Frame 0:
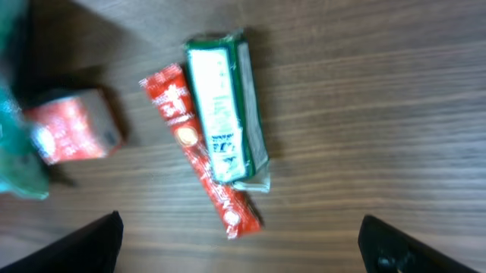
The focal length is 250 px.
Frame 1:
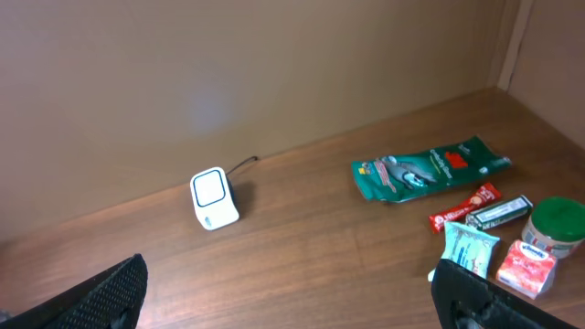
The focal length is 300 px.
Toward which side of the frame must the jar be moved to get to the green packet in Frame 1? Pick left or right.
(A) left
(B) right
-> A
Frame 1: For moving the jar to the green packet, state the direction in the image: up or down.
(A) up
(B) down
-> A
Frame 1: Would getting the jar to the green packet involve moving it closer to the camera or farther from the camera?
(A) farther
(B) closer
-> A
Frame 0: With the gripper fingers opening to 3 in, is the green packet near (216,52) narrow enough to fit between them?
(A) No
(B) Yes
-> B
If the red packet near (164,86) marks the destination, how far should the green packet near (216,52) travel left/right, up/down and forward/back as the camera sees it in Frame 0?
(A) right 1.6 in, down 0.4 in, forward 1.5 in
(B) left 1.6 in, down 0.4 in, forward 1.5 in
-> B
